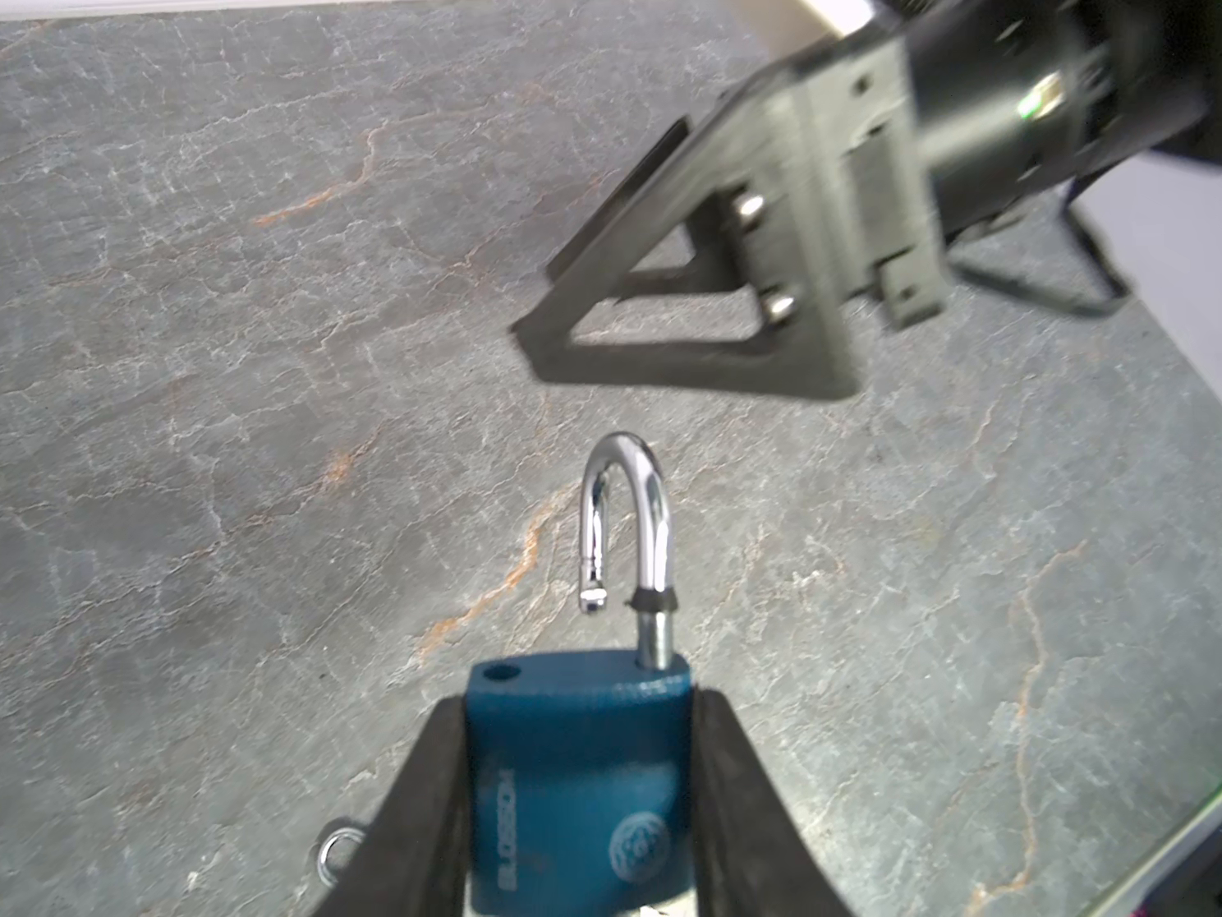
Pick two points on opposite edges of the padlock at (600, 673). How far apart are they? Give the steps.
Actual size ~ 3.6 cm
Endpoints: (469, 675), (689, 673)
Apparent size = sqrt((689 - 469)**2 + (675 - 673)**2) = 220 px
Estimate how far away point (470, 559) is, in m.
0.30
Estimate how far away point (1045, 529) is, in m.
0.38
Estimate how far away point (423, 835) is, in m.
0.07
